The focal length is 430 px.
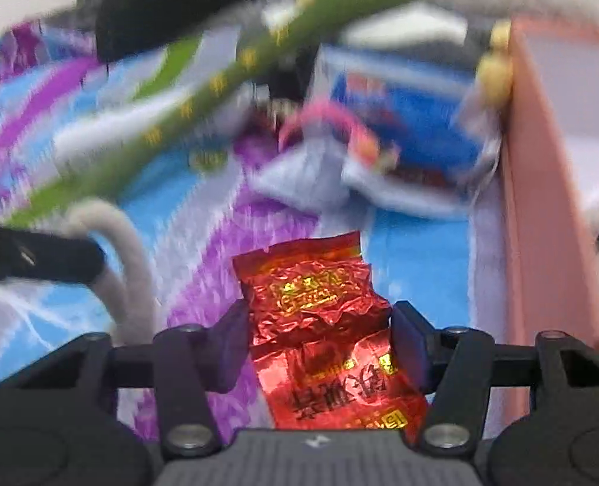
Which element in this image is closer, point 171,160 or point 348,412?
point 348,412

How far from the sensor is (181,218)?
14.15 inches

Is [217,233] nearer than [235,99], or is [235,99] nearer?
[217,233]

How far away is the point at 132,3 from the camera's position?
0.580m

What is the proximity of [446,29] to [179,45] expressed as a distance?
0.414 m

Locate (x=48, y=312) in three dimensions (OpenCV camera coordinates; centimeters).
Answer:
(-19.2, 5.7, 29.2)

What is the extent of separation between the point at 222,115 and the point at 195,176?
63 mm

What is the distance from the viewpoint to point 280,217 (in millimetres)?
346

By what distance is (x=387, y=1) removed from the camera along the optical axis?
0.370 m

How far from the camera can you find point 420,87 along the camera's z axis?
314 mm

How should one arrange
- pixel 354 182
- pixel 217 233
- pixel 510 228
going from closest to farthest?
pixel 510 228 < pixel 354 182 < pixel 217 233

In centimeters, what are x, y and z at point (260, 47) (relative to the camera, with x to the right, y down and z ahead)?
(-3.8, -18.0, 37.6)

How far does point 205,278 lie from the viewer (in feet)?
1.022

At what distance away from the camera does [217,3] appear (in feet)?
1.959

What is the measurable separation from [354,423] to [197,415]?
0.078 metres

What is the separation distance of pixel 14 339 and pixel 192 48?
487mm

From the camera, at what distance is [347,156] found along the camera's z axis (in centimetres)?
31.3
